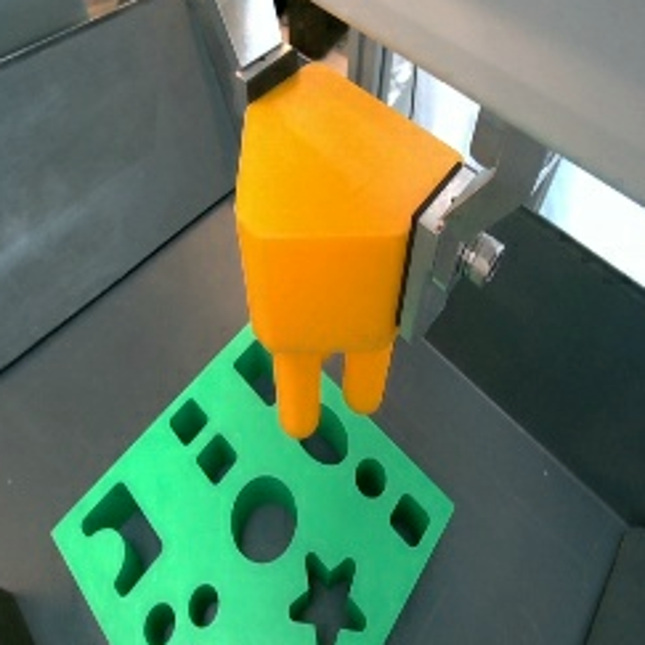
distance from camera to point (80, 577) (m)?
0.306 m
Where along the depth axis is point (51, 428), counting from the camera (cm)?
41.2 cm
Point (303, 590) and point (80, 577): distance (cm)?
16.8 cm
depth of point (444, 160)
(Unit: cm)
12.5 cm
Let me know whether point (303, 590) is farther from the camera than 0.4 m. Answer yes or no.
no
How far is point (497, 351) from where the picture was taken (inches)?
16.1 in
